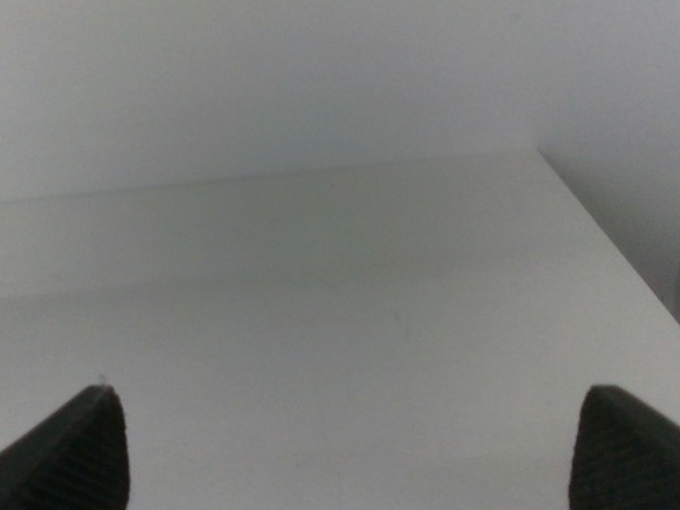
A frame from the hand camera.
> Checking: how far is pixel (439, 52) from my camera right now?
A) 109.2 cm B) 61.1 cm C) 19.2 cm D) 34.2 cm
B)
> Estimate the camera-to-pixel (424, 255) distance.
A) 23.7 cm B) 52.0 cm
B)
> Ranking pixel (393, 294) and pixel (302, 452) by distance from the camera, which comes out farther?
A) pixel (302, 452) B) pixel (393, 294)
B)
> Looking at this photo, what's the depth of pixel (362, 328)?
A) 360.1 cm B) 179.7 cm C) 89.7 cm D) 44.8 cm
D)
